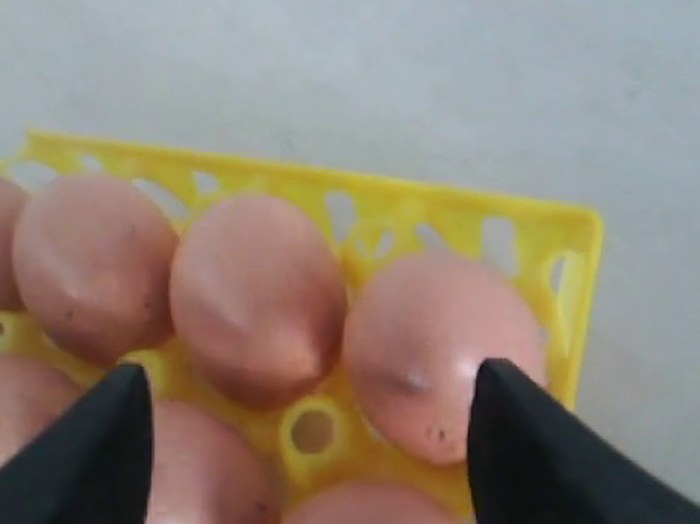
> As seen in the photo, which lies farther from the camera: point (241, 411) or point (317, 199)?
point (317, 199)
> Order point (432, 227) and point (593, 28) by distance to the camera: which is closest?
Looks like point (432, 227).
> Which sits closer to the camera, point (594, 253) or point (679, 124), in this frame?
Point (594, 253) is nearer.
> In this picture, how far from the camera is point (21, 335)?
It's roughly 0.20 m from the lens.
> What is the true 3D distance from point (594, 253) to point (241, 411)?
Best guess: 0.09 m.
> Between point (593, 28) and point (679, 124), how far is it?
I get 0.05 m.
